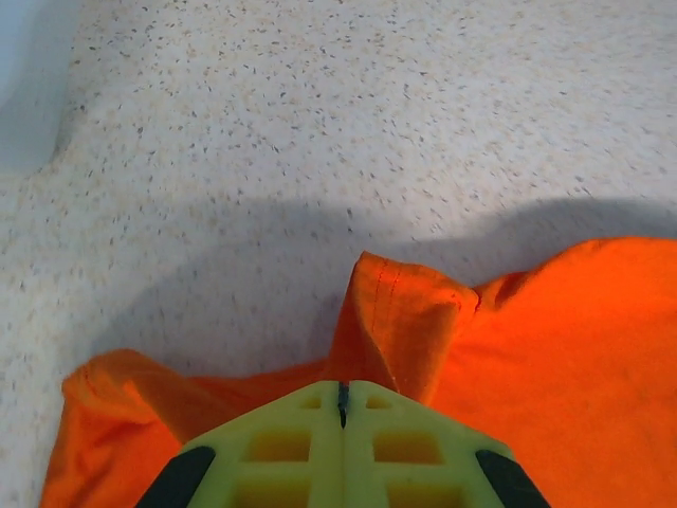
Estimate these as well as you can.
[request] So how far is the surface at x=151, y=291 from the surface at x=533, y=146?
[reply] 27.0 cm
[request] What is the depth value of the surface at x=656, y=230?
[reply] 29.0 cm
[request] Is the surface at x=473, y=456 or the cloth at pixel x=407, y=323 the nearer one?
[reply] the surface at x=473, y=456
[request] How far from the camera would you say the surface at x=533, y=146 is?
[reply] 29.1 cm
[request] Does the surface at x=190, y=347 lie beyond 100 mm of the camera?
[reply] yes
